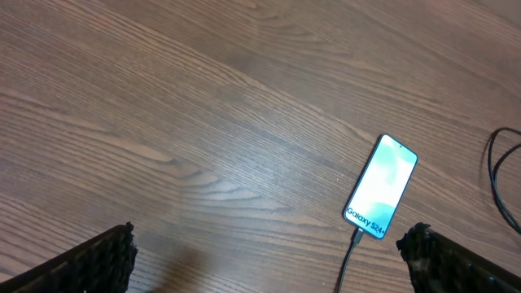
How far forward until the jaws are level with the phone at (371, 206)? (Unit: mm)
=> 258 mm
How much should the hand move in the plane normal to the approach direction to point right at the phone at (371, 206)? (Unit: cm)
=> right: 17.2 cm; down: 19.2 cm
